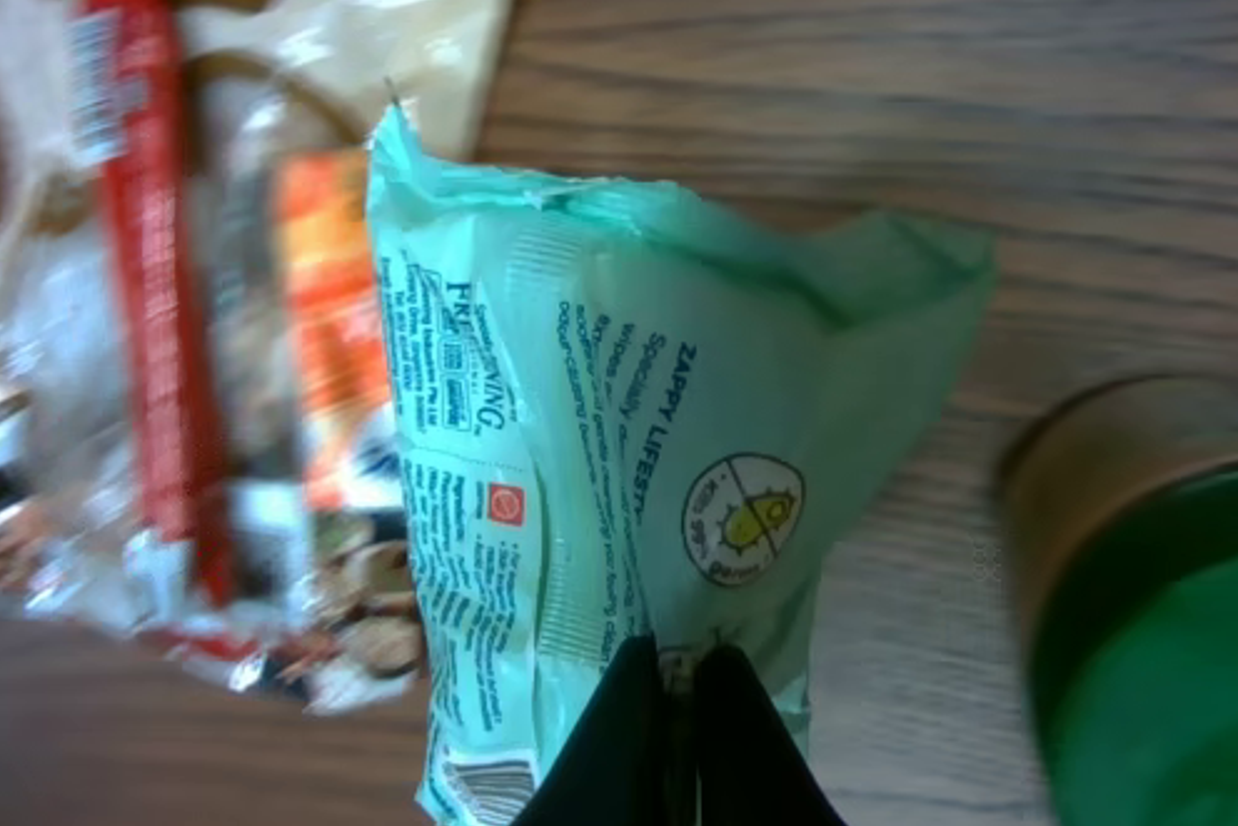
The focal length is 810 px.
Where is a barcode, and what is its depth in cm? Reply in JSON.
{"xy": [93, 31], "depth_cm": 17.3}
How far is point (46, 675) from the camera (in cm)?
27.3
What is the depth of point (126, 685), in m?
0.262
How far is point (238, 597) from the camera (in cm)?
19.7
